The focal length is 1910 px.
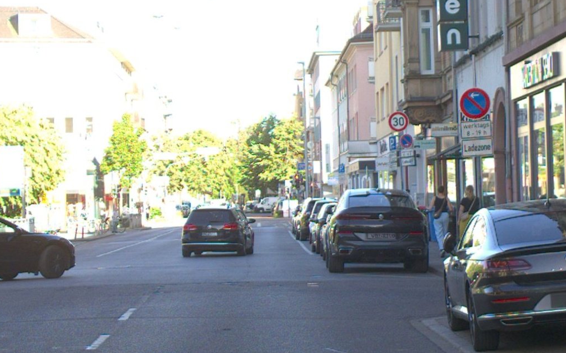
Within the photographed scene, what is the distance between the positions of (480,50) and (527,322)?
37.8 metres

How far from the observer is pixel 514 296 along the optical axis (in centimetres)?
1798

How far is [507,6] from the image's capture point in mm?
48843

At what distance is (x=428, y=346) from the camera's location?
66.2 ft

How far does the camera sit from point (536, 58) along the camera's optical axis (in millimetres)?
42639

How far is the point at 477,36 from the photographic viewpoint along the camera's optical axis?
50.9m

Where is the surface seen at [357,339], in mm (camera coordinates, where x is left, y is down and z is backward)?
(-820, 1788, -20920)

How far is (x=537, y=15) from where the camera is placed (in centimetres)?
4289

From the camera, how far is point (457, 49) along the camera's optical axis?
61775 mm

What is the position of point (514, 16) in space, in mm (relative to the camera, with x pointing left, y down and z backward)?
(-5774, -3953, -47638)

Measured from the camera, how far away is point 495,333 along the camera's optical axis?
18506mm

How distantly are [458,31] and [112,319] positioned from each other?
3924 centimetres

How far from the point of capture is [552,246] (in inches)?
708

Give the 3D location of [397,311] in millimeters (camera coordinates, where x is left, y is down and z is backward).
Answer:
(-1524, 1795, -25352)
